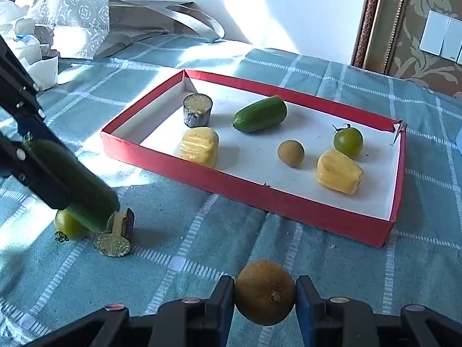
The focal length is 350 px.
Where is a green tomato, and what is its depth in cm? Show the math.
Location: (348, 139)
Edges: (335, 132), (362, 148)
Apparent size = sqrt((362 - 335)^2 + (148 - 132)^2) = 31 px
Real size ≈ 3.5 cm
Depth = focal length * real size / apparent size = 350 * 3.5 / 31 = 39.5 cm
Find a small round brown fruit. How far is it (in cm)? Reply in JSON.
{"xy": [291, 154], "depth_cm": 36.6}
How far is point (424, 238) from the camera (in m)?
0.326
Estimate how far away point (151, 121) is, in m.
0.414
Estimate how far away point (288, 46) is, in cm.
79.0
